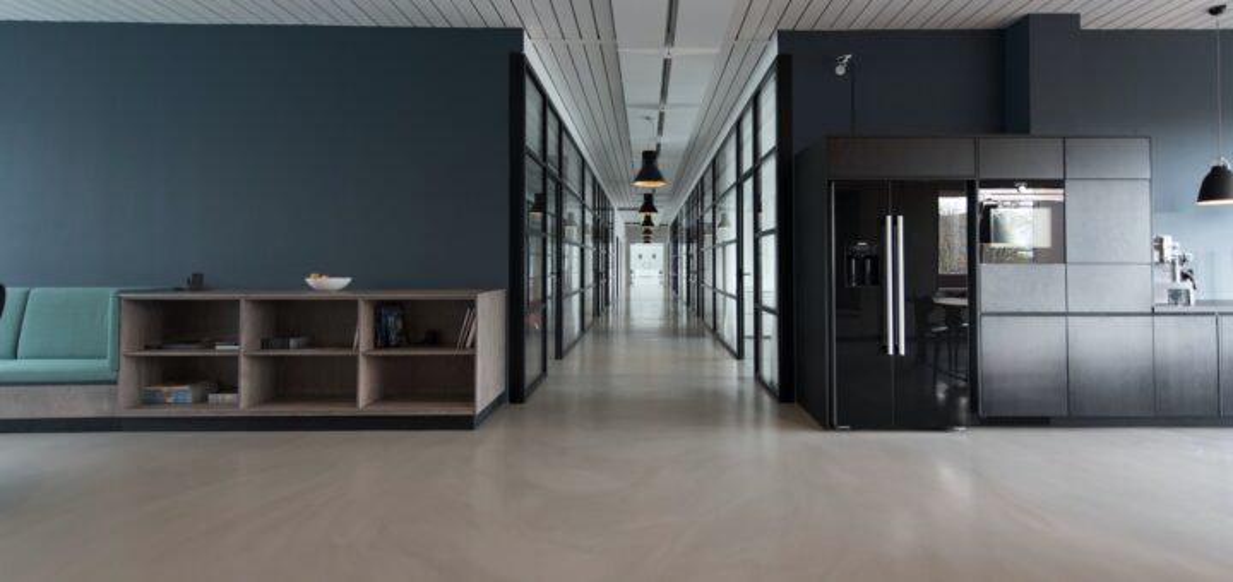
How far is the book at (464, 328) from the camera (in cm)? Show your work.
Edges: (470, 307), (462, 349)
True size ≈ 32.3 cm
Size in the image = √((470 − 462)² + (349 − 307)²) = 43 px
Focal length ≈ 700 px
Depth = focal length × true size / size in the image = 700 × 32.3 / 43 = 525.8 cm
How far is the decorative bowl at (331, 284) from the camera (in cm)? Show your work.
Edges: (304, 280), (352, 280)
True size ≈ 35.4 cm
Size in the image = 352 − 304 = 48 px
Depth = focal length × true size / size in the image = 700 × 35.4 / 48 = 516.2 cm
